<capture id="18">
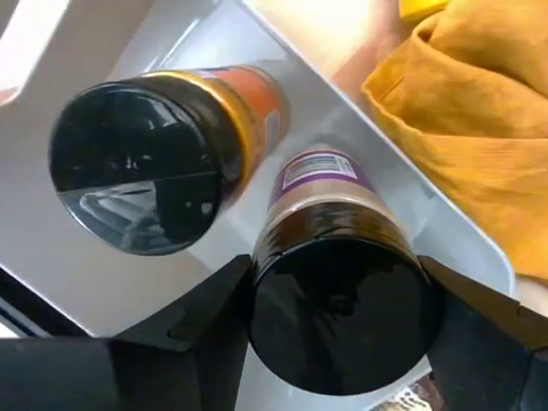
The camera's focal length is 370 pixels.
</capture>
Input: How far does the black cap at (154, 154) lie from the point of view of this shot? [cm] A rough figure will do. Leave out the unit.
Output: 9
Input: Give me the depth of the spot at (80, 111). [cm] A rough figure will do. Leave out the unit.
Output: 9
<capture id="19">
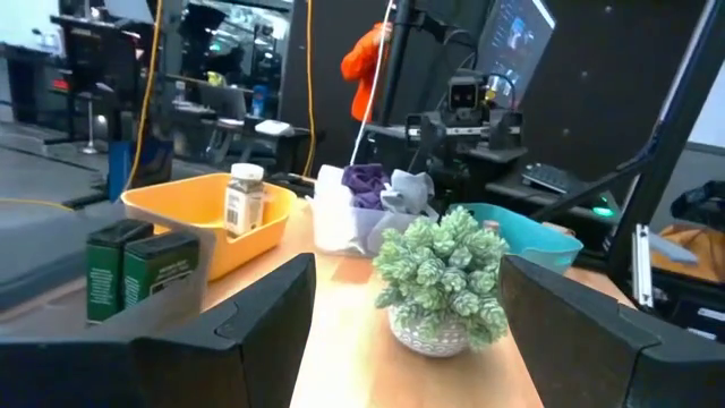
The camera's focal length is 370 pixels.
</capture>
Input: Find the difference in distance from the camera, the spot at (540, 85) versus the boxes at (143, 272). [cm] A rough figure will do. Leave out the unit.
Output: 225
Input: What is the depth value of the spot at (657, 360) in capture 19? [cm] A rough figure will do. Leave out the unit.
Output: 5
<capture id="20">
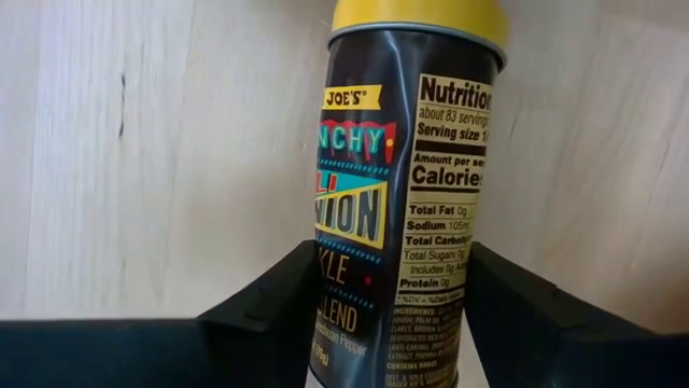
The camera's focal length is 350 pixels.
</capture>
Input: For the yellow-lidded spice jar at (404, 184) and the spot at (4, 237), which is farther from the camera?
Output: spot at (4, 237)
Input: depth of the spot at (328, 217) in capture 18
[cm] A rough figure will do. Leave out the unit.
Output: 9
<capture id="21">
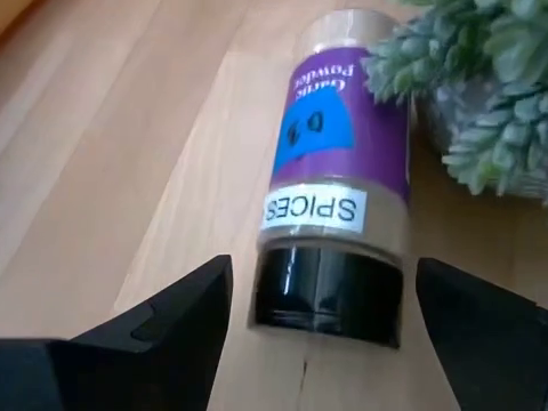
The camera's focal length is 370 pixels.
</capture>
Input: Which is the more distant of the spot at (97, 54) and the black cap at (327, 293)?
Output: spot at (97, 54)
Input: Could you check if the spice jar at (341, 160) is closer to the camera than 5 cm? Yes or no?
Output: No.
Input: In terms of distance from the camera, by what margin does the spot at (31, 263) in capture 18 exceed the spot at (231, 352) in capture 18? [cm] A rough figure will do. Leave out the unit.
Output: 8
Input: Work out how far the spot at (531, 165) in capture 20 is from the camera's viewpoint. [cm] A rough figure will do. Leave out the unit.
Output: 13
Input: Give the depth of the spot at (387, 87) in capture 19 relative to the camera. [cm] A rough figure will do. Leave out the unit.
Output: 117
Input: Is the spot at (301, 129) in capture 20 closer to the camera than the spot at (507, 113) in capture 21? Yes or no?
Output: No.
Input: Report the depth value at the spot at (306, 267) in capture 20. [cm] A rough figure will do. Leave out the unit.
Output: 8
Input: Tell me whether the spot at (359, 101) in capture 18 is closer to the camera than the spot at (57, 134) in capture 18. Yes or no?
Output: No.
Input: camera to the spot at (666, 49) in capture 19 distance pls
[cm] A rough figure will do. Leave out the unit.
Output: 235
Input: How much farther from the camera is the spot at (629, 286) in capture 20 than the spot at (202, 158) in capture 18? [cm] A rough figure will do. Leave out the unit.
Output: 5
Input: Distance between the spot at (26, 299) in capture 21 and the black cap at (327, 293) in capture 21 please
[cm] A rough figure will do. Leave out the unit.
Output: 12
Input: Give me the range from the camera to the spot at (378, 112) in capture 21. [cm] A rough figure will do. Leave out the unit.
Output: 11
